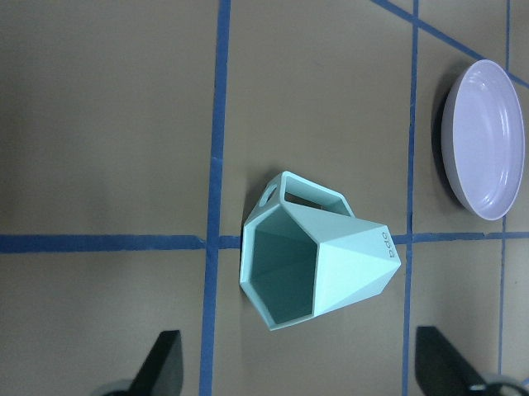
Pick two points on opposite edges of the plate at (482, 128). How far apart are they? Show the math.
Physical size ≈ 19.4 cm
Edge pixels: (483, 60), (483, 218)
Size in pixels = 218 - 60 = 158 px
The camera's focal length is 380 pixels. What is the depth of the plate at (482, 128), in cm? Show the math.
Distance = focal length × physical size / size in pixels = 380 × 19.4 / 158 = 46.7 cm
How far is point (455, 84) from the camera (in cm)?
44.2
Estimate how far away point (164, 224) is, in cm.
25.0
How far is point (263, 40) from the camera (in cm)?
29.8
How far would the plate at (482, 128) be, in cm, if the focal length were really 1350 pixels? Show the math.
Distance = focal length × physical size / size in pixels = 1350 × 19.4 / 158 = 165.8 cm
